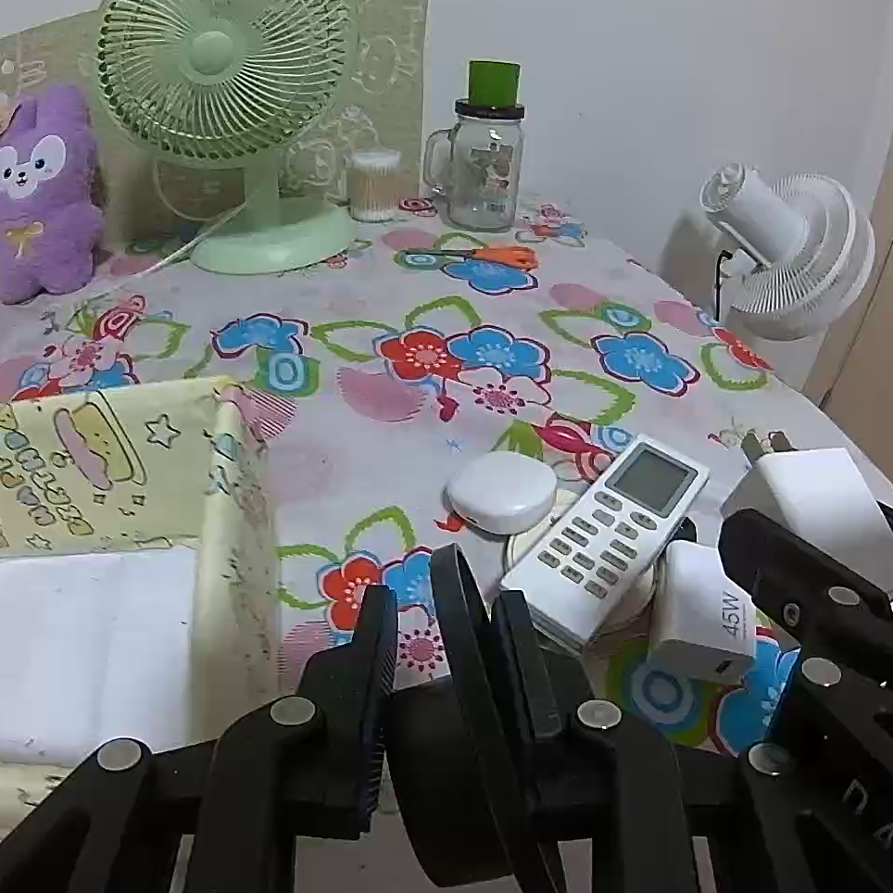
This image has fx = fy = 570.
If a grayscale depth render shows close things white and distant things black, which would be whiter, the green desk fan at pixel (x=229, y=51) or the green lid at pixel (x=494, y=84)? the green desk fan
Does a band rising from the image's bottom edge touch the green desk fan at pixel (x=229, y=51) before it touches the white round puck at pixel (x=497, y=491)? no
Suppose a pointer is wrongly resting on the green desk fan at pixel (x=229, y=51) instead of the white remote at pixel (x=609, y=533). To fix it, should it slide right or left in the picture? right
Is the white fan at pixel (x=794, y=245)'s pixel x-coordinate greater than half the image width? yes
Which wording, closer to or farther from, turns 'the purple plush toy at pixel (x=44, y=190) is ___ the lens than the white round puck at pixel (x=497, y=491)' into a correct statement? farther from
Would nudging the purple plush toy at pixel (x=44, y=190) rightward in the camera's view give it more room from the white fan at pixel (x=794, y=245)? no
